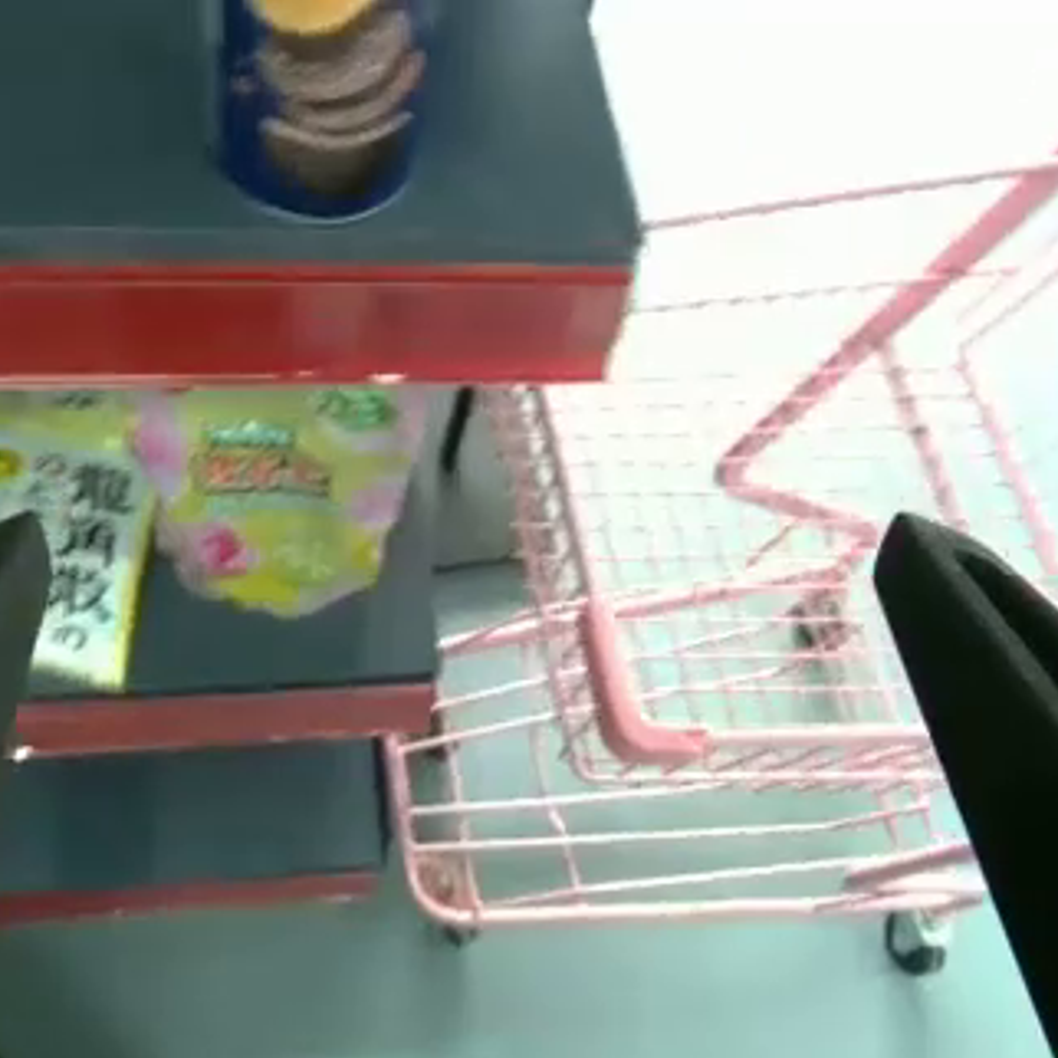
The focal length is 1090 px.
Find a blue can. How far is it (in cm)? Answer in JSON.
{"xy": [323, 57], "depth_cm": 26.7}
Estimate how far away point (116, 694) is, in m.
0.695
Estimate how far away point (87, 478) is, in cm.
72.3
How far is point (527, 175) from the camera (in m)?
0.337
